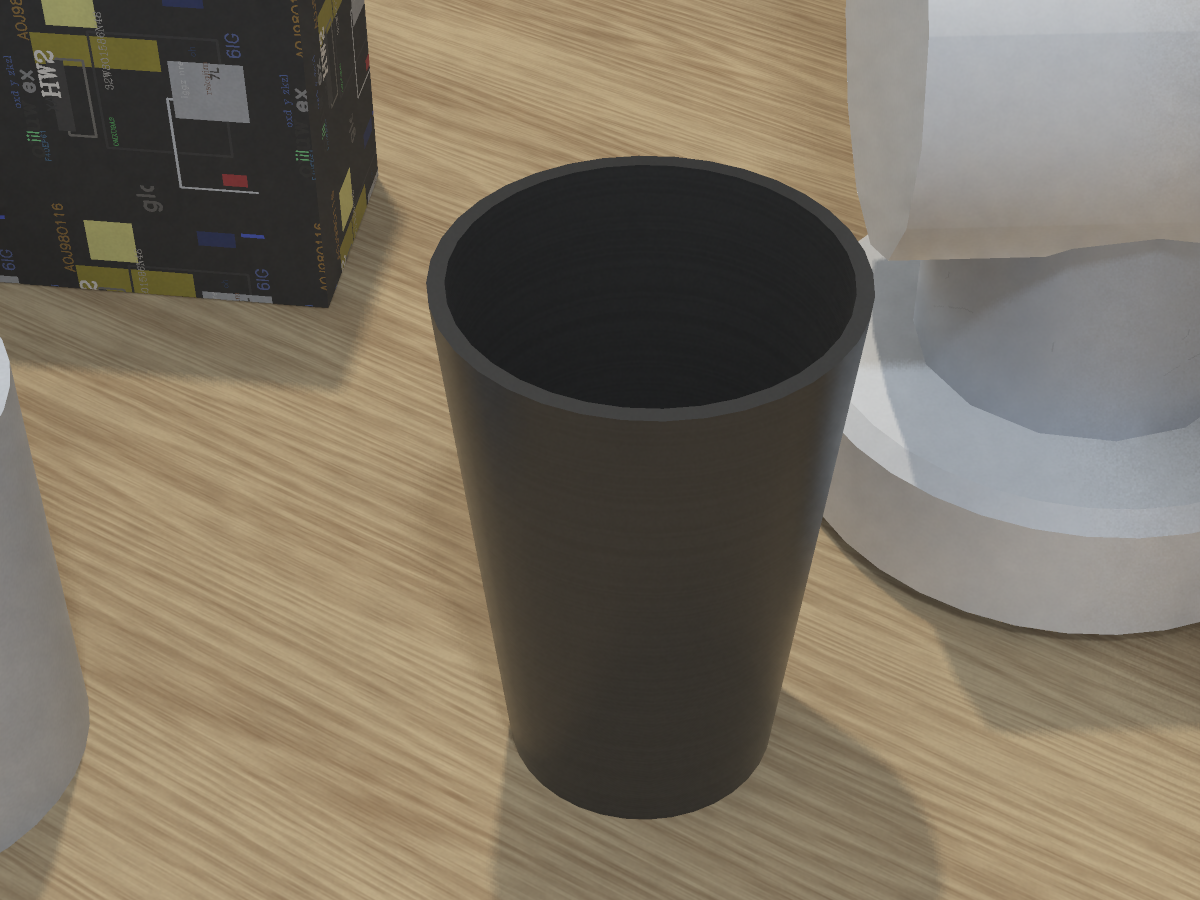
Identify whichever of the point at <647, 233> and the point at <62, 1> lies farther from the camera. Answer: the point at <62, 1>
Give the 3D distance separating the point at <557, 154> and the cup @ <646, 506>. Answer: around 25.6 cm
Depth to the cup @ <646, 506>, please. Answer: around 33.0 cm
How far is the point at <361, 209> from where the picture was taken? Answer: around 54.2 cm
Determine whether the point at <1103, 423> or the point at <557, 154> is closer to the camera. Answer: the point at <1103, 423>
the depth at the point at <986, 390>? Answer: around 42.8 cm
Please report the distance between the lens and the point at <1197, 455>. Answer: around 42.1 cm
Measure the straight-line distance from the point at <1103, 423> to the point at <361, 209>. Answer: around 21.2 cm
